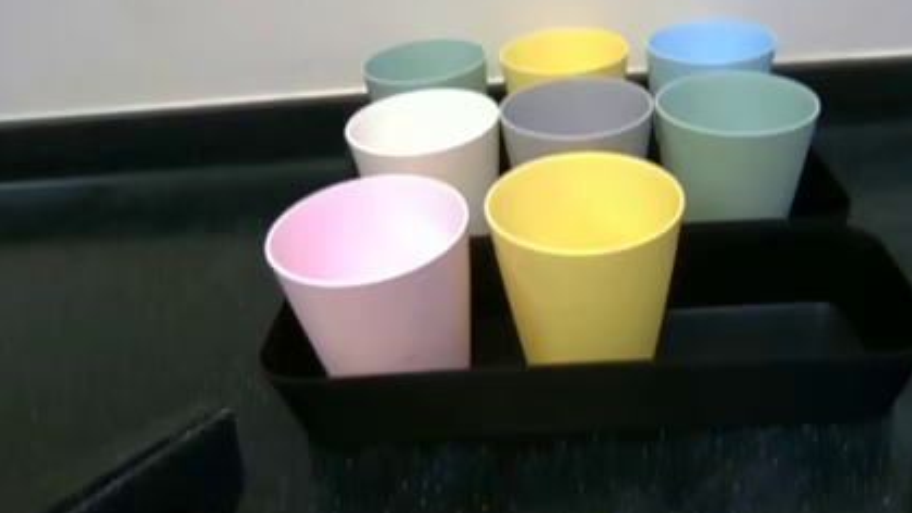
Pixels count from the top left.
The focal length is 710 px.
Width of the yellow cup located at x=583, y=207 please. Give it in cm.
6.2 cm
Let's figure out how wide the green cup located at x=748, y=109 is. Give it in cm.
6.5 cm
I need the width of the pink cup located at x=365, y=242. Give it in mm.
66 mm
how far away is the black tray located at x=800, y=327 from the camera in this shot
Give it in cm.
32.3 cm
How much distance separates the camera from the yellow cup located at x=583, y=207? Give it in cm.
29.8 cm
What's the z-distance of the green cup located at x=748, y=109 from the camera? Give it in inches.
14.0 in
